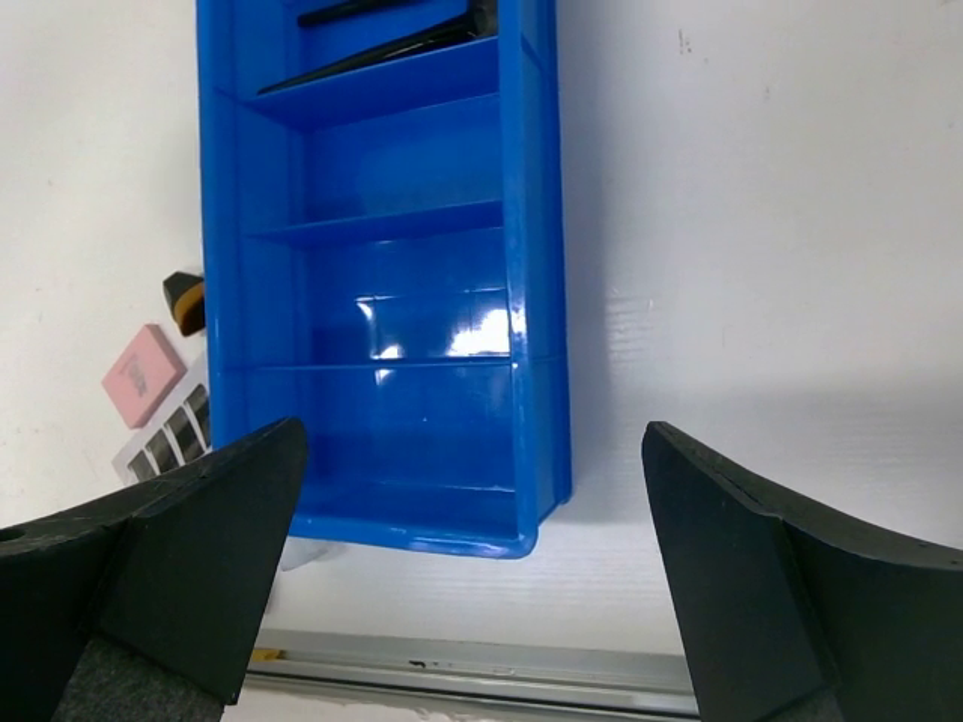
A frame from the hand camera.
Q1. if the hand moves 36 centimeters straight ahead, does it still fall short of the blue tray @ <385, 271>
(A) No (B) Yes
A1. A

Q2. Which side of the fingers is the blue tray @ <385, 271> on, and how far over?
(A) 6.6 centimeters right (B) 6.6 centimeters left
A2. B

